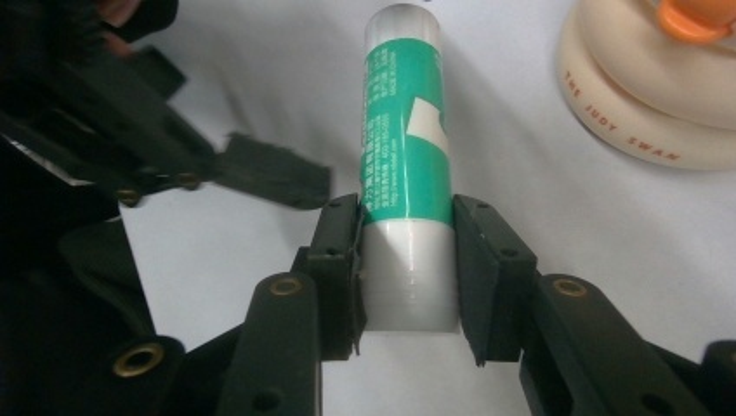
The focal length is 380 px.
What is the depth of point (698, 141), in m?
0.131
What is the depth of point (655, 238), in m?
0.151
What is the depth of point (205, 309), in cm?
18.7
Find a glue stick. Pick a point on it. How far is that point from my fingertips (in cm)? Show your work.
Where the fingertips would meet: at (397, 229), depth ≈ 11.2 cm
Glue stick: at (407, 271), depth ≈ 7.4 cm
Ahead = object depth - fingertip depth = 7.4 - 11.2 = -3.8 cm
Right of the fingertips ≈ -0.1 cm
Down from the fingertips ≈ 0.6 cm
Total distance = sqrt(ahead^2 + right^2 + down^2) = sqrt((-3.8)^2 + (-0.1)^2 + 0.6^2) = 3.8 cm
